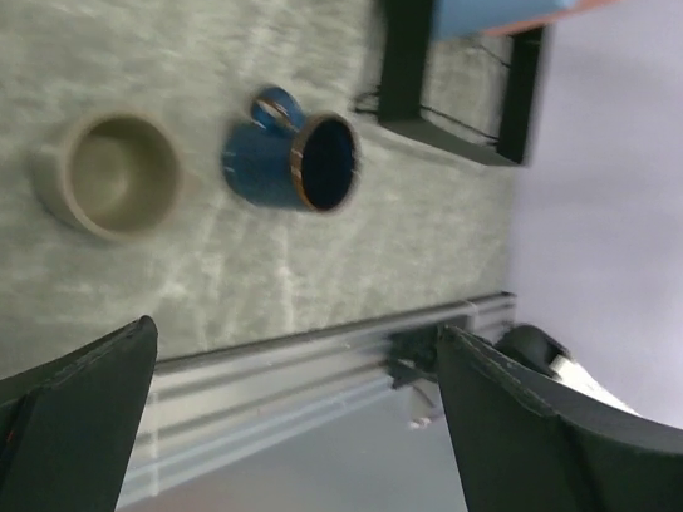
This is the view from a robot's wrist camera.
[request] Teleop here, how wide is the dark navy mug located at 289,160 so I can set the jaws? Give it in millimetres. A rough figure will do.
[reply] about 92 mm
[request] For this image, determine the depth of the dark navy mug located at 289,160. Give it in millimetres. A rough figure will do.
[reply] about 294 mm
